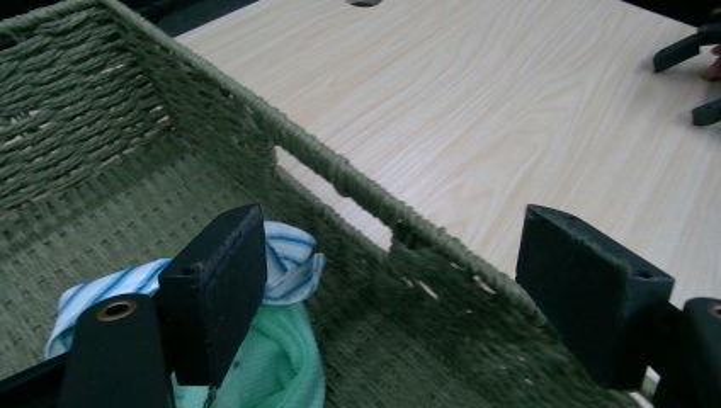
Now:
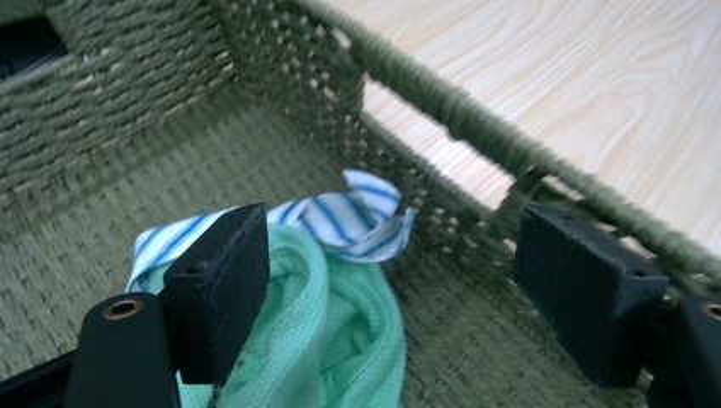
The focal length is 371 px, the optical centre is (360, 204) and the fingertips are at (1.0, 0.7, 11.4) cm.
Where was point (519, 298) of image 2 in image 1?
[425, 327]
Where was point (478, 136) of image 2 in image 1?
[358, 195]
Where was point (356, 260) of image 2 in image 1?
[273, 303]
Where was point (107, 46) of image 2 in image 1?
[36, 108]
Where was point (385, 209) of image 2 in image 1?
[297, 256]
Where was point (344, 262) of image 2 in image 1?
[266, 304]
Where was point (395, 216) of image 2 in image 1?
[309, 261]
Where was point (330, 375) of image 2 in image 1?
out of view
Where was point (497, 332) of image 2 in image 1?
[412, 358]
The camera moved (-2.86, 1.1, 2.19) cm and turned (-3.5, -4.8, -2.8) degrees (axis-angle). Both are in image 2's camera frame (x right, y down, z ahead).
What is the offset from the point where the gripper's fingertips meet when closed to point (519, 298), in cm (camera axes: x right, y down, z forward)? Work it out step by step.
In image 1: (425, 327)
Lens distortion: small
Without the rotation = (425, 327) rotated by (3.5, 4.8, 2.8) degrees = (450, 308)
Disparity in x = 450 - 519 = -69 px
Pixels from centre = 450 - 360 = 90 px
Depth = (focal length * move right - pixels from centre * move ahead) / disparity = (371 * (-2.86) - 90 * 2.19) / (-69) = (-1061.06 - 197.1) / (-69) = -1258.16 / (-69) = 18.2 cm
Right of the camera = (x - centre x) * depth / focal length = (519 - 360) * 18.2 / 371 = 7.8 cm
Down from the camera = (y - centre y) * depth / focal length = (298 - 204) * 18.2 / 371 = 4.6 cm
Offset = (right, down, depth) - fingertips = (7.8, 4.6, 18.2) - (1.0, 0.7, 11.4) = (6.8, 3.9, 6.8) cm
Would the fingertips close on that exact spot? no
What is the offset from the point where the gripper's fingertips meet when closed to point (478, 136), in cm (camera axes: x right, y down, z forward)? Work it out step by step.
In image 1: (358, 195)
Lens distortion: small
Without the rotation = (358, 195) rotated by (3.5, 4.8, 2.8) degrees = (390, 173)
Disparity in x = 390 - 478 = -88 px
Pixels from centre = 390 - 360 = 30 px
Depth = (focal length * move right - pixels from centre * move ahead) / disparity = (371 * (-2.86) - 30 * 2.19) / (-88) = (-1061.06 - 65.7) / (-88) = -1126.76 / (-88) = 12.8 cm
Right of the camera = (x - centre x) * depth / focal length = (478 - 360) * 12.8 / 371 = 4.1 cm
Down from the camera = (y - centre y) * depth / focal length = (136 - 204) * 12.8 / 371 = -2.3 cm
Offset = (right, down, depth) - fingertips = (4.1, -2.3, 12.8) - (1.0, 0.7, 11.4) = (3.1, -3.0, 1.4) cm
Would the fingertips close on that exact spot? no
